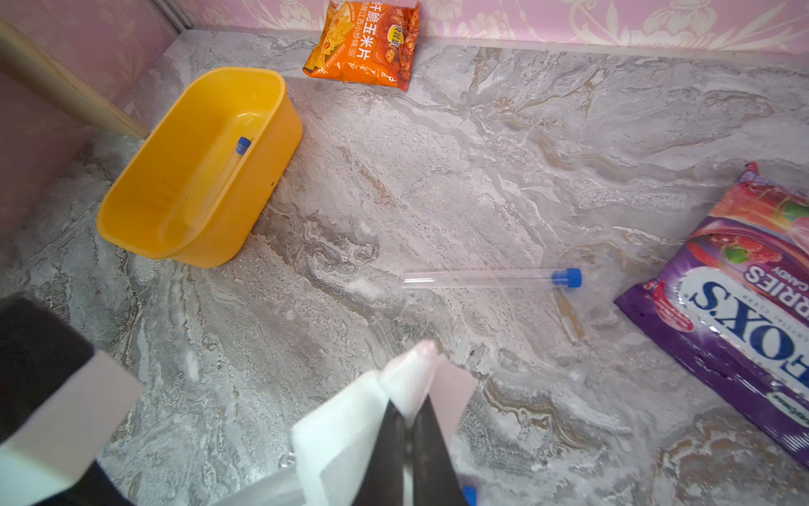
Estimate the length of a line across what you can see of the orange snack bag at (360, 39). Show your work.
Physical span ≈ 12.7 cm
Edges: (322, 34), (414, 48)
Apparent span = √((414 - 322)² + (48 - 34)²) = 93 px
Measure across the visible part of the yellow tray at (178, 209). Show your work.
Physical span ≈ 16.6 cm
Edges: (151, 133), (267, 199)
Apparent span = √((267 - 151)² + (199 - 133)²) = 133 px
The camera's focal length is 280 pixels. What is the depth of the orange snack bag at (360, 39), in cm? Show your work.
Depth = focal length · physical span / apparent span = 280 · 12.7 / 93 = 38.2 cm
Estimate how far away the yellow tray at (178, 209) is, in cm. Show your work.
Depth = focal length · physical span / apparent span = 280 · 16.6 / 133 = 34.9 cm
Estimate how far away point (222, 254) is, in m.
0.32
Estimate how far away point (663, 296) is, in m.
0.21
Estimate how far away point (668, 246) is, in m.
0.25
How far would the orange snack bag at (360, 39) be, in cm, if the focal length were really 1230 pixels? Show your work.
Depth = focal length · physical span / apparent span = 1230 · 12.7 / 93 = 168.0 cm
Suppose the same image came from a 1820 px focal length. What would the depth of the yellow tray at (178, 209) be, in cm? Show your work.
Depth = focal length · physical span / apparent span = 1820 · 16.6 / 133 = 227.2 cm
